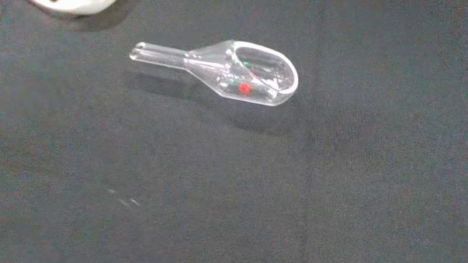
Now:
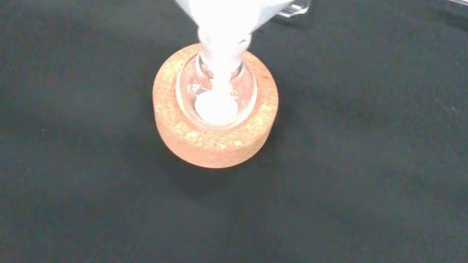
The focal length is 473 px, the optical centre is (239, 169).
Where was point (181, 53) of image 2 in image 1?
out of view
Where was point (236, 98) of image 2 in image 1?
out of view
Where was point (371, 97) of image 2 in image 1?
[15, 197]
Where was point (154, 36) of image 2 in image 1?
out of view
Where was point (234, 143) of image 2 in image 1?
out of view
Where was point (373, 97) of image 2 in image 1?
[18, 196]
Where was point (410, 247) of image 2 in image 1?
out of view
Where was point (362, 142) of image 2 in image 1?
out of view
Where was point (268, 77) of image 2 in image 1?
out of view
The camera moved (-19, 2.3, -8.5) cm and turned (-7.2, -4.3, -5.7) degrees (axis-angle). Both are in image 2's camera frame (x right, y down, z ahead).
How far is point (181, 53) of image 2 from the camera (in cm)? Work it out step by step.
Match in image 1: out of view, so can't triangulate
Depth ≈ 30.2 cm
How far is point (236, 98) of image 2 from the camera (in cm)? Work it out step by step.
Match in image 1: out of view, so can't triangulate
Depth ≈ 27.9 cm
